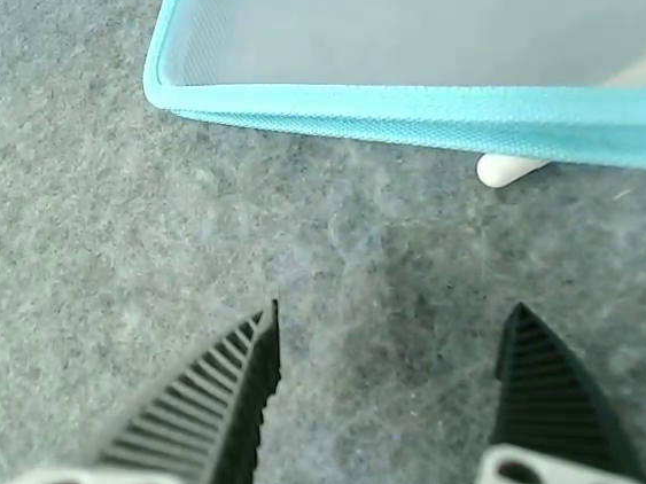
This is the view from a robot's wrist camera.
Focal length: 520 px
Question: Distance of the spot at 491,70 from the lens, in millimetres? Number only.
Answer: 153

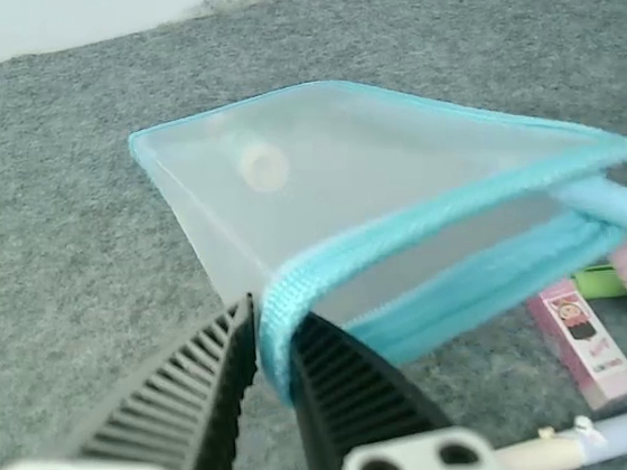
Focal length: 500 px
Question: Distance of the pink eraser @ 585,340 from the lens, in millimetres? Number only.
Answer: 181

